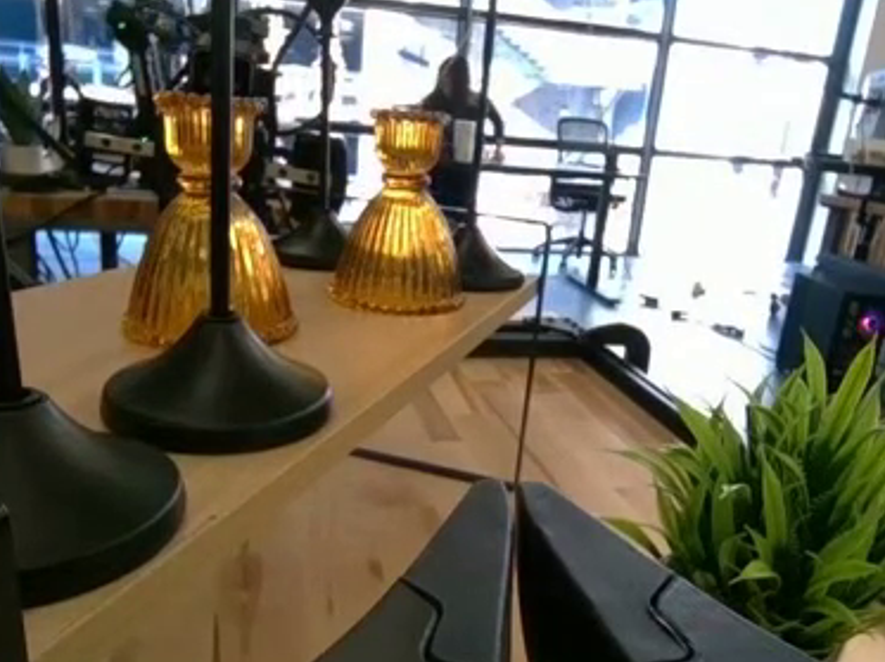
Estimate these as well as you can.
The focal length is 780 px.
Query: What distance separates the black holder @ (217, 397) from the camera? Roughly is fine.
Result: 22 cm
